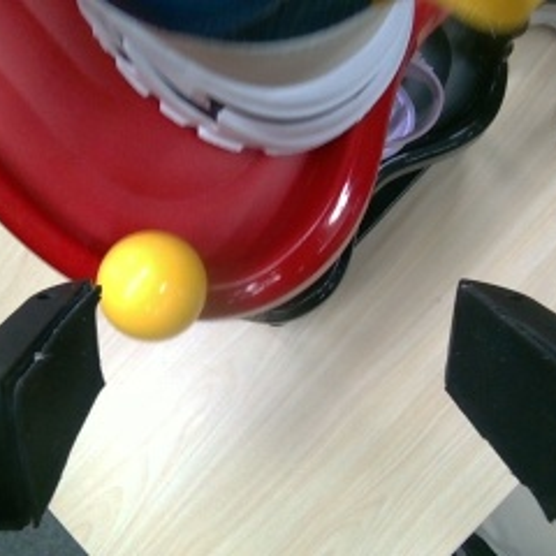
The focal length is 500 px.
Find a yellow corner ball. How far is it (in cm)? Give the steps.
Location: (151, 283)
Edges: (151, 232), (151, 339)
Size in pixels = 339 - 232 = 107 px
Real size ≈ 3.0 cm
Depth = focal length · real size / size in pixels = 500 · 3.0 / 107 = 14.0 cm
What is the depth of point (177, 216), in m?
0.168
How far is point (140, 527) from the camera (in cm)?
48.6
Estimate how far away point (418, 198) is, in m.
0.459
